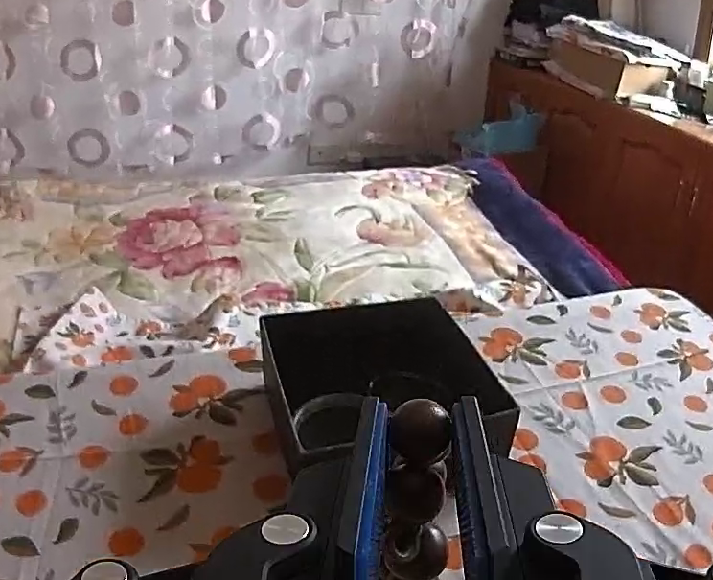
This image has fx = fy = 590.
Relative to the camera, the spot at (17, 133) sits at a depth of 6.0 ft.
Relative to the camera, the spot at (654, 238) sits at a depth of 5.3 ft.
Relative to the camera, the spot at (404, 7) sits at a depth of 6.7 ft.
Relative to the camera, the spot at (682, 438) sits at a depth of 1.2 ft.
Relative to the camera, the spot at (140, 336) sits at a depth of 2.9 ft.
